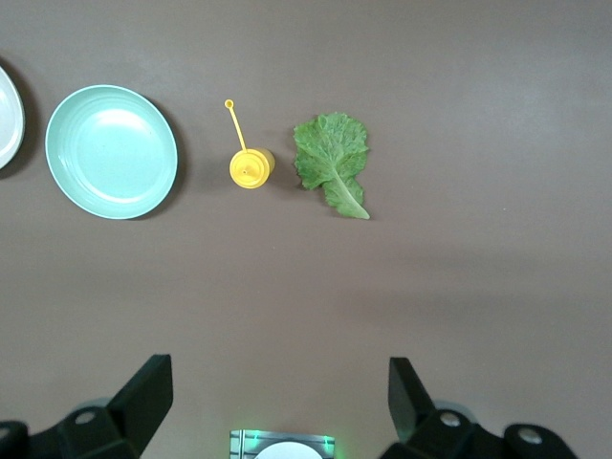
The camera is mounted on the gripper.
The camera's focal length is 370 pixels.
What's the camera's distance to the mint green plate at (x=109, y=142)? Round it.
57 cm

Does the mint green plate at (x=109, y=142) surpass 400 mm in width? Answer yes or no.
no

